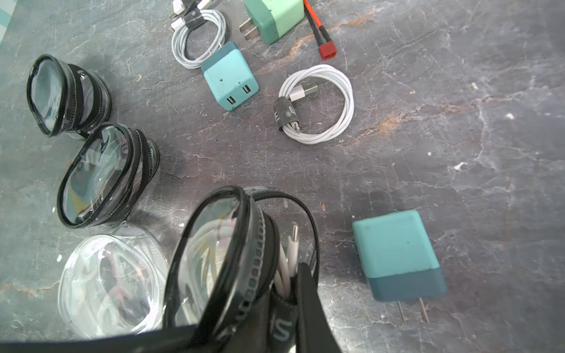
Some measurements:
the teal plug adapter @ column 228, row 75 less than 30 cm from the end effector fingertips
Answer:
yes
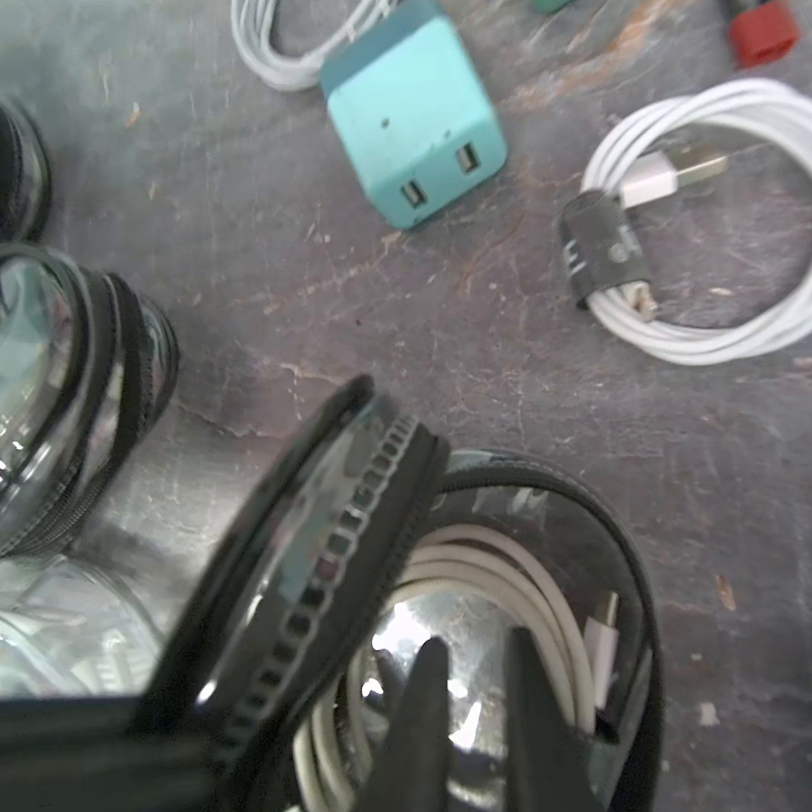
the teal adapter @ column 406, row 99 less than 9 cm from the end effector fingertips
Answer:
no
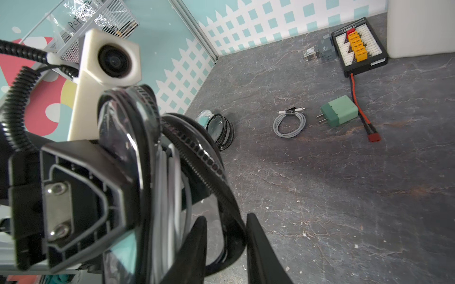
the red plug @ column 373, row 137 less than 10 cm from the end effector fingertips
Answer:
no
